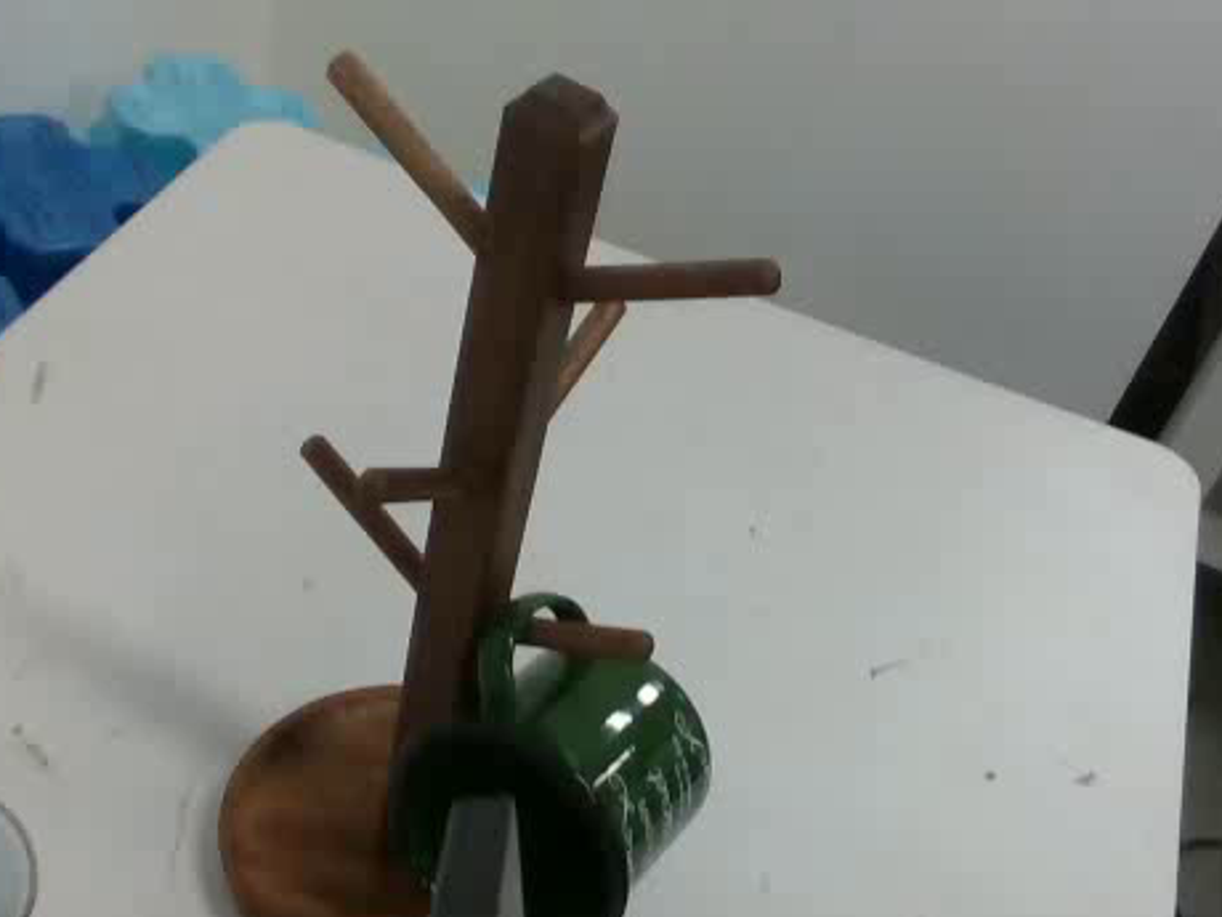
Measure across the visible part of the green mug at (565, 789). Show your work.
Physical size ≈ 7.6 cm
Opposite edges: (469, 723), (660, 854)
Size in pixels = √((660 − 469)² + (854 − 723)²) = 232 px
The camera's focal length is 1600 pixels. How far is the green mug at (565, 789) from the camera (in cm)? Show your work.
Depth = focal length × physical size / size in pixels = 1600 × 7.6 / 232 = 52.4 cm
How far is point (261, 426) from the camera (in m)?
0.771
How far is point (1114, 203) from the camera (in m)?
1.214
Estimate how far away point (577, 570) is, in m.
0.751
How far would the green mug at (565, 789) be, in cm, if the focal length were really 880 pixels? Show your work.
Depth = focal length × physical size / size in pixels = 880 × 7.6 / 232 = 28.8 cm
